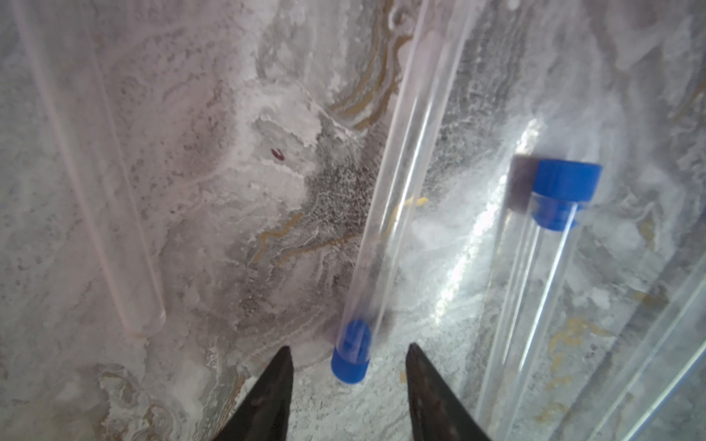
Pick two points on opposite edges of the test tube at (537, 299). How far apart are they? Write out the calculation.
Physical size ≈ 2.2 cm
Edge pixels: (506, 289), (555, 305)
Size in the image = √((555 − 506)² + (305 − 289)²) = 52 px
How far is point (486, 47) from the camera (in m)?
0.08
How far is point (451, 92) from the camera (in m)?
0.08
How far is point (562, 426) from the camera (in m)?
0.12
